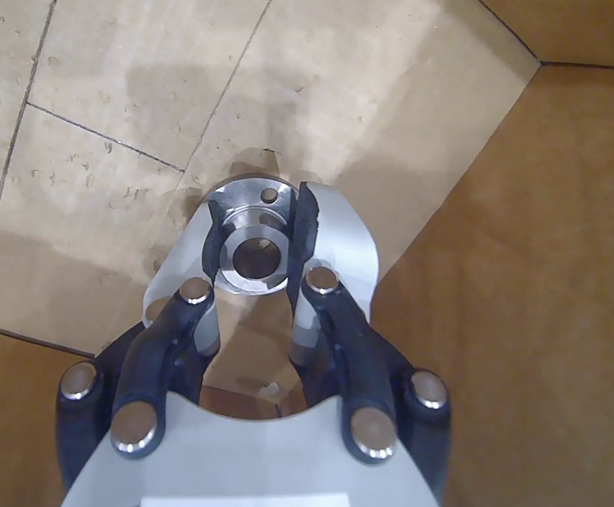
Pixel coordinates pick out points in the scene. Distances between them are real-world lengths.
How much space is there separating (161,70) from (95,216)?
0.064 metres

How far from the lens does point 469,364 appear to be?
0.125m

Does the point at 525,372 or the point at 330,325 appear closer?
the point at 330,325

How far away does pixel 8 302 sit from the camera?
0.125 meters

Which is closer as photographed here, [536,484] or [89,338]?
[536,484]

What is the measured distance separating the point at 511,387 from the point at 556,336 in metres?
0.021

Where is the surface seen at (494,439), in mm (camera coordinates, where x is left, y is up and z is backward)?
(-58, -58, -110)

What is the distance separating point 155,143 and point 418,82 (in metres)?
0.106

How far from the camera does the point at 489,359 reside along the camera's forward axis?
4.72 inches

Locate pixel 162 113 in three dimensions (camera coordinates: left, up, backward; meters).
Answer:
(0.054, 0.051, -0.105)

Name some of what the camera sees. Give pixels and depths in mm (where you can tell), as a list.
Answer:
- box floor [115, 39]: 88 mm
- small metal flanged ring [252, 253]

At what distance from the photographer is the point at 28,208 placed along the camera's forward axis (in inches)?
4.26

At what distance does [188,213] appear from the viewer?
128mm

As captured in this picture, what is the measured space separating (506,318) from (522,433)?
34 millimetres

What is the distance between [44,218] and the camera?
112mm

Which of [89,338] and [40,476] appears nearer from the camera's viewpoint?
[40,476]

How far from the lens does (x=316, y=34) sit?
0.105m

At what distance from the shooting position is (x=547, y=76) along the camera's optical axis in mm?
130
